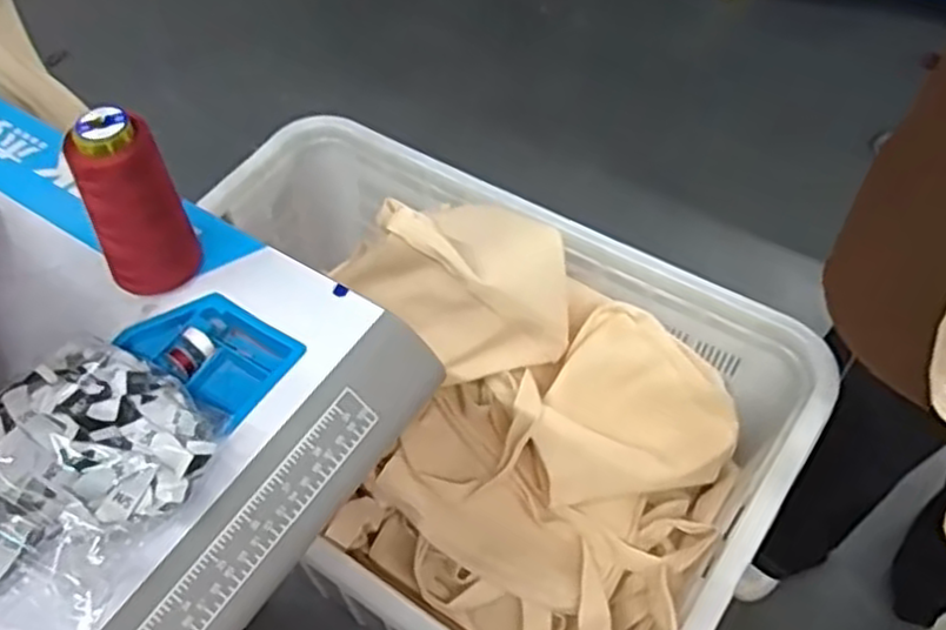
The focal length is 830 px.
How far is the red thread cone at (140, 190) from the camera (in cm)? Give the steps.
Edges: (94, 108), (168, 293)
Actual span ≈ 11.3 cm
Span in pixels = √((168 - 94)² + (293 - 108)²) = 199 px
Distance from the camera = focal length × actual span / span in pixels = 830 × 11.3 / 199 = 47.1 cm
